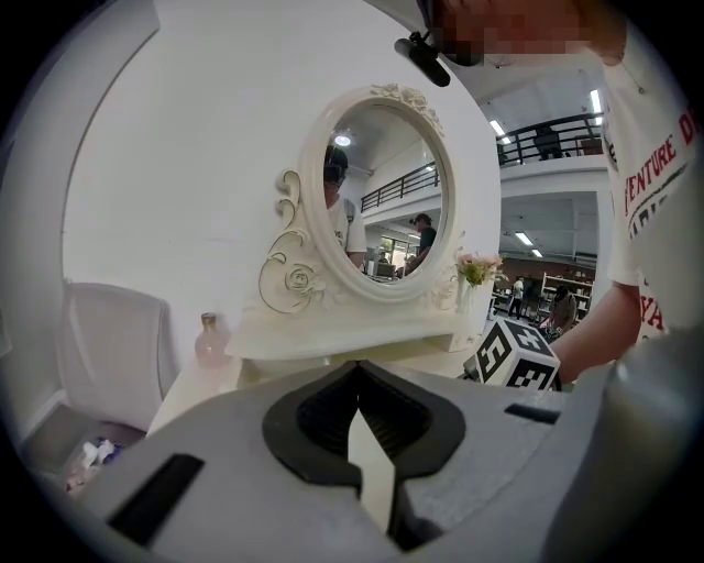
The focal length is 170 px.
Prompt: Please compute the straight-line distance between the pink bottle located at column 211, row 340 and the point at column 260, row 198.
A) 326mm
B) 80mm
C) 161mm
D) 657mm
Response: A

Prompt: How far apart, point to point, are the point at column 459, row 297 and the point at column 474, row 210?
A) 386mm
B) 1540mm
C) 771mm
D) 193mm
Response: A

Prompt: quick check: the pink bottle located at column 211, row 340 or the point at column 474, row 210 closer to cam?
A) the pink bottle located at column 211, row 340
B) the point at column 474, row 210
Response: A

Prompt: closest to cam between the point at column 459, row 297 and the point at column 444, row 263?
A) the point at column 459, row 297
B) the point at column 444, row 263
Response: B

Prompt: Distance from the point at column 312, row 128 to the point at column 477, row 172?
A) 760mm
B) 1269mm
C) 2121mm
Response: A

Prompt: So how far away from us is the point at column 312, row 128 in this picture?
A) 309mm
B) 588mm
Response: A

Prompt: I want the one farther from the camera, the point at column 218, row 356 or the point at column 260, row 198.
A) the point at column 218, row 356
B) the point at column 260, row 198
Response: B

